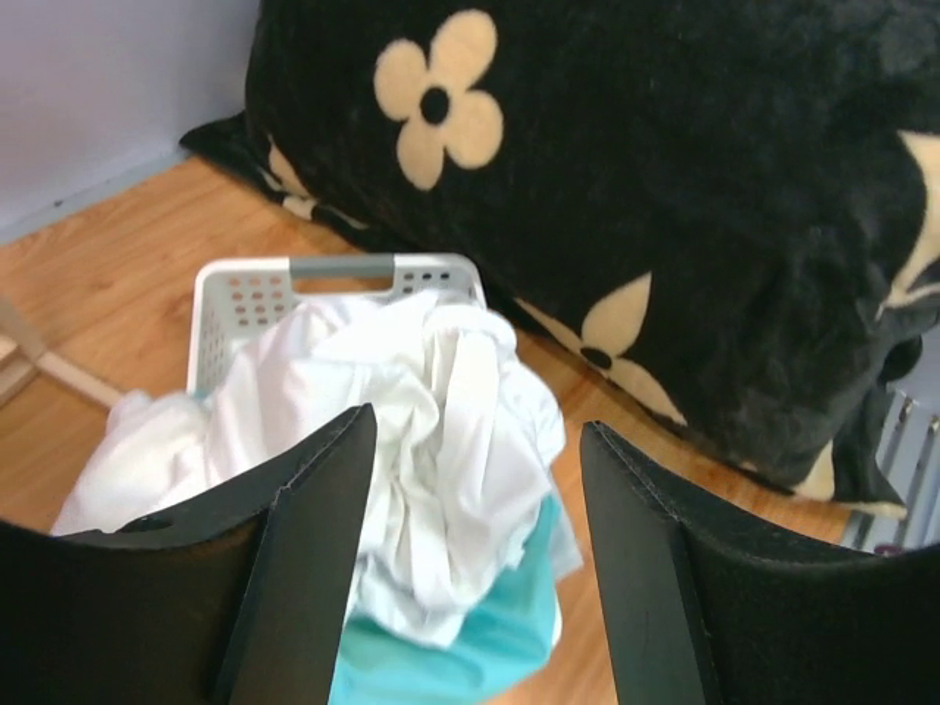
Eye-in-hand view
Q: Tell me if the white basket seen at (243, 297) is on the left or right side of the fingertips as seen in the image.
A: left
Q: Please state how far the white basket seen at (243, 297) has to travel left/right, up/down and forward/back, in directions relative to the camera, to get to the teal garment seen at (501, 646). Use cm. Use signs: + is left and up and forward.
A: -19.5, -20.0, -14.1
